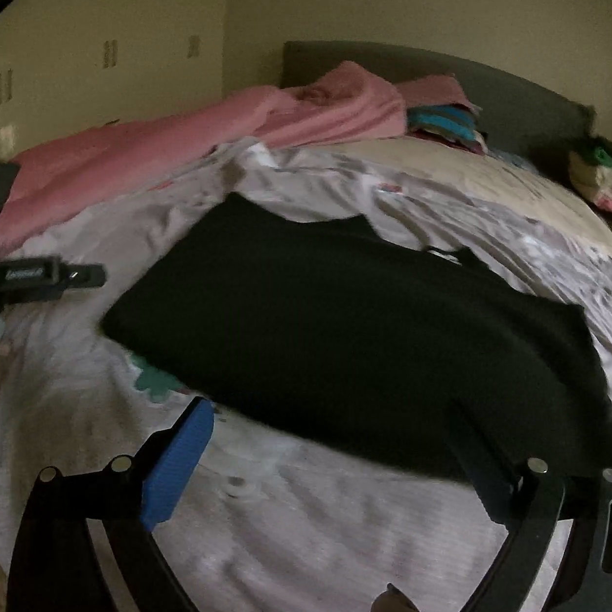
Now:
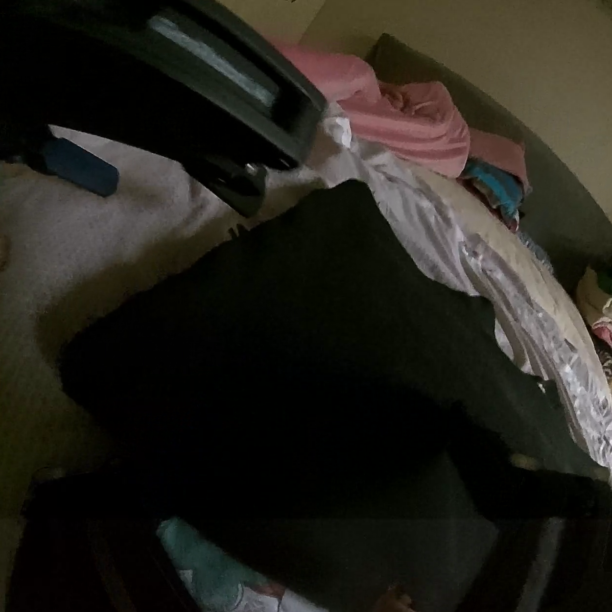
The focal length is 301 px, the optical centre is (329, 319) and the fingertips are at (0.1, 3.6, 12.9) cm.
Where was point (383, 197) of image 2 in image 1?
[280, 189]
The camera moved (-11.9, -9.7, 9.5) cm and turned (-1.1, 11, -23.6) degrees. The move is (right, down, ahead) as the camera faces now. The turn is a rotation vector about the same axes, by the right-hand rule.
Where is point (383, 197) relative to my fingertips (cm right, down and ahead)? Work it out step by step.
Match in image 1: (280, 189)
Lens distortion: small
Corrected for the turn = (280, 189) rotated by (1.1, -11, 23.6) degrees = (280, 157)
Shift in x = 280 - 383 = -103 px
Pixels from centre = 280 - 329 = -49 px
Depth = (focal length × move right - pixels from centre × move ahead) / shift = (301 × (-11.9) - (-49) × 9.5) / (-103) = (-3581.9 - (-465.5)) / (-103) = -3116.4 / (-103) = 30.3 cm
Right of the camera ≈ 5.8 cm
Down from the camera ≈ -13.2 cm
From the fingertips = (right, down, depth) - fingertips = (5.8, -13.2, 30.3) - (0.1, 3.6, 12.9) = (5.7, -16.8, 17.4) cm
Between the fingers? no
